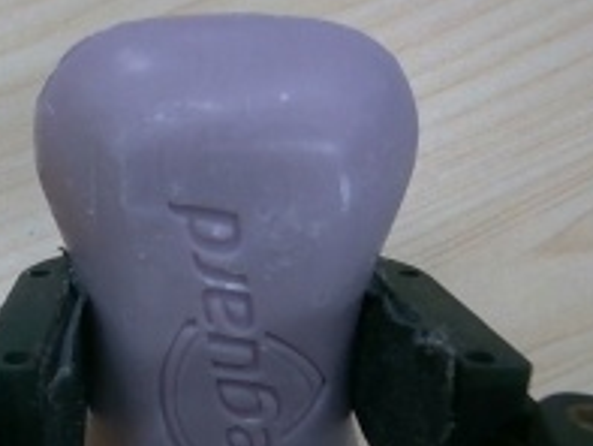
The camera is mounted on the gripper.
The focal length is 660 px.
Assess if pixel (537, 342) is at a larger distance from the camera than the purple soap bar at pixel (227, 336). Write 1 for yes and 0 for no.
1
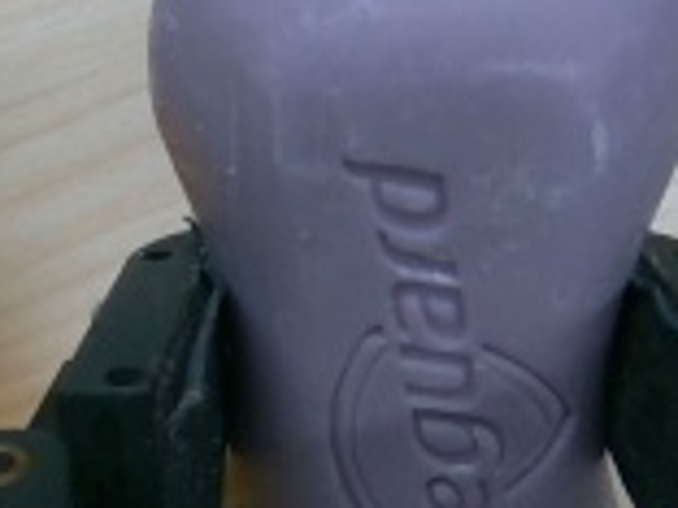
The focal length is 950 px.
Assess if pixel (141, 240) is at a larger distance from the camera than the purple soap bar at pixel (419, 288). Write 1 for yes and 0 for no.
1
